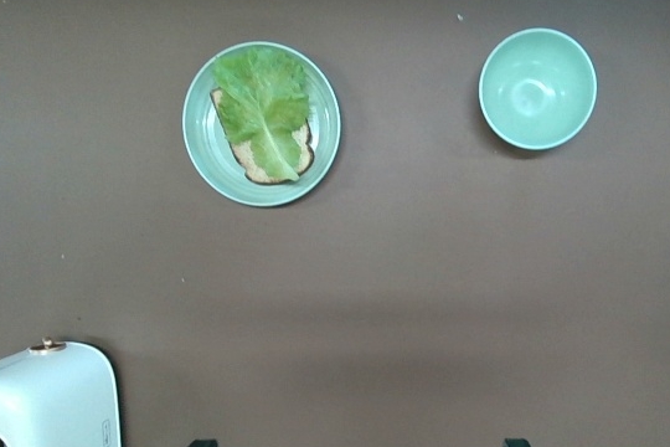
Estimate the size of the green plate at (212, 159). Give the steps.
True size ≈ 20.0 cm
Edge pixels: (261, 41), (261, 206)
Size in pixels = 206 − 41 = 165 px
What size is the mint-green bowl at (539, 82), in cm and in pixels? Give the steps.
True size ≈ 13.6 cm
Edge pixels: (537, 29), (537, 149)
Size in pixels = 149 − 29 = 120 px
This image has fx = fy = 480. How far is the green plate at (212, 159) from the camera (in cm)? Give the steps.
Distance = focal length × true size / size in pixels = 480 × 20.0 / 165 = 58.2 cm
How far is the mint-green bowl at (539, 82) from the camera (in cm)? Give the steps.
Distance = focal length × true size / size in pixels = 480 × 13.6 / 120 = 54.4 cm
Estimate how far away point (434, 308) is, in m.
0.640
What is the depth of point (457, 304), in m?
0.638
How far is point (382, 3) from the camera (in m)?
0.593
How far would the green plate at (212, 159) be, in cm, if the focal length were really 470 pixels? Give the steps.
Distance = focal length × true size / size in pixels = 470 × 20.0 / 165 = 57.0 cm
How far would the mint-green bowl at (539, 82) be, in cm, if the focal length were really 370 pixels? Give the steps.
Distance = focal length × true size / size in pixels = 370 × 13.6 / 120 = 41.9 cm
